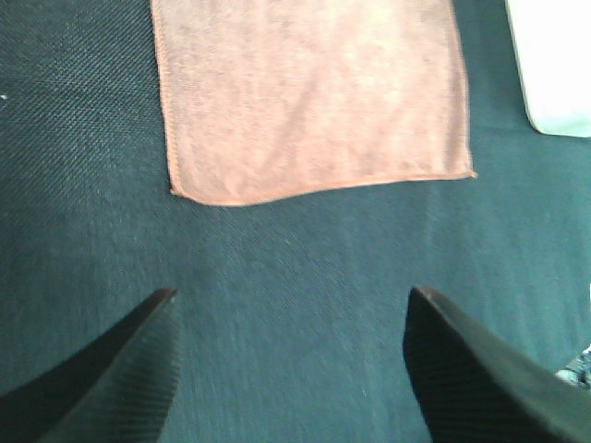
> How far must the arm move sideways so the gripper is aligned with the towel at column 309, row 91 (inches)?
Right 0.6 inches.
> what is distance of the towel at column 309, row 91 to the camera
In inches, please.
13.5 inches.
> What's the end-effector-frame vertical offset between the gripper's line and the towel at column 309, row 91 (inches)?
Up 1.1 inches.
